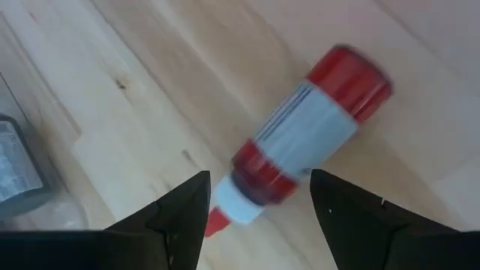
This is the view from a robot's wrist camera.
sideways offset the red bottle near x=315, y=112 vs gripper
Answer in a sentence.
The side offset from the fingertips to the red bottle works out to 2.3 cm right.

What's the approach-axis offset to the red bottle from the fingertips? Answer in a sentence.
The forward distance from the fingertips along the tool axis to the red bottle is 1.0 cm.

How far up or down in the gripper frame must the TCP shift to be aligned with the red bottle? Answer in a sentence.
To bring the jaws onto the red bottle vertically in the wrist view, the gripper should travel 2.8 cm up.

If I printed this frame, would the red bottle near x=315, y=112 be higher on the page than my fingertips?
Yes.

